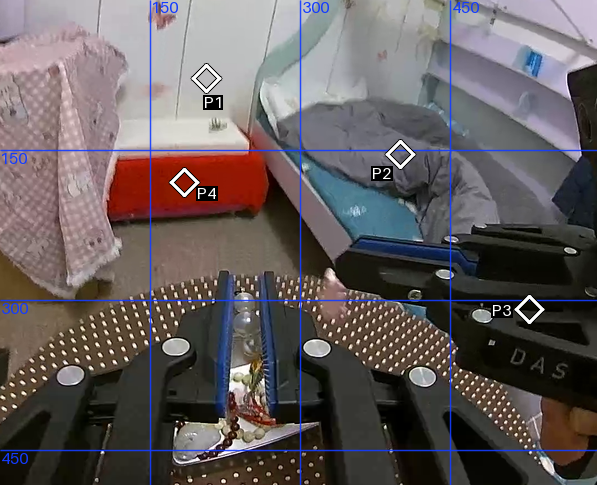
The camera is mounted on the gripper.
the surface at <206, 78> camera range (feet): 4.6
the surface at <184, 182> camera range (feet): 4.4
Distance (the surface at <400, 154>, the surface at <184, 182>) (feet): 2.8
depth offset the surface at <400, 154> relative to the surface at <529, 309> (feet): 3.6
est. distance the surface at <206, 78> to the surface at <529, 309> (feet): 5.3
